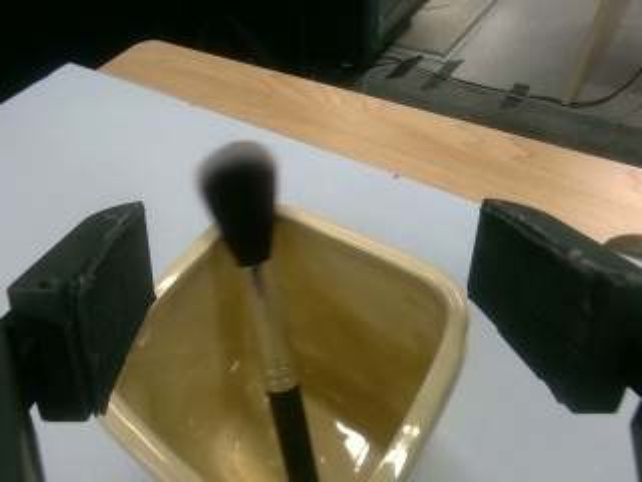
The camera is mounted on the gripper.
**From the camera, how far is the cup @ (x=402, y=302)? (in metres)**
0.135

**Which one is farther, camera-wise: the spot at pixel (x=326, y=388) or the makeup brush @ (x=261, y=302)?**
spot at pixel (x=326, y=388)

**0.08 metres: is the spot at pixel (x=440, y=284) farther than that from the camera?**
yep

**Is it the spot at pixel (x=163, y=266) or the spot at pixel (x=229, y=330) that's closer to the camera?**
spot at pixel (x=229, y=330)

